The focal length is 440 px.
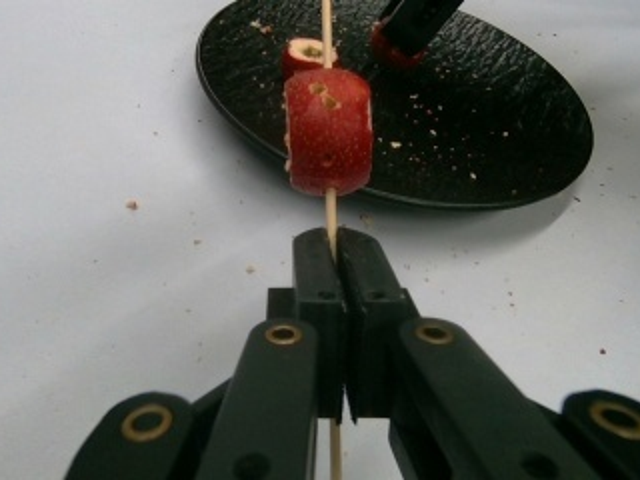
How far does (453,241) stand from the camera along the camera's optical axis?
0.192 meters

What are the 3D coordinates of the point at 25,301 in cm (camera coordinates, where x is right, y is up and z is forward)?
(-9.8, -2.0, 13.7)

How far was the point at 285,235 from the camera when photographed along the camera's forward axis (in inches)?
6.94

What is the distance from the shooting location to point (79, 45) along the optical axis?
9.37 inches

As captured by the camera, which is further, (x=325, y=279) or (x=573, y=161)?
(x=573, y=161)

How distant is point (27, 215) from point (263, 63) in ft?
0.459

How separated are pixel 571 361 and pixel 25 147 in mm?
237

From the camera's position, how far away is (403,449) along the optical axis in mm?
73

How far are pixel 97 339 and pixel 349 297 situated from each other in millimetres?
93

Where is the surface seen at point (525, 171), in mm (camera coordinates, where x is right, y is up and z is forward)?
(93, 31, 204)

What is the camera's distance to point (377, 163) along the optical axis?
0.197m

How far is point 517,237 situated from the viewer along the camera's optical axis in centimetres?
20.1

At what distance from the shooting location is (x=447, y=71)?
0.270 m

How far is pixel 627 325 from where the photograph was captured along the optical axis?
179 millimetres

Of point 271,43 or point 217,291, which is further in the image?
point 271,43

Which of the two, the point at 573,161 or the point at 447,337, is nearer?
the point at 447,337

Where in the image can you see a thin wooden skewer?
[329,215]
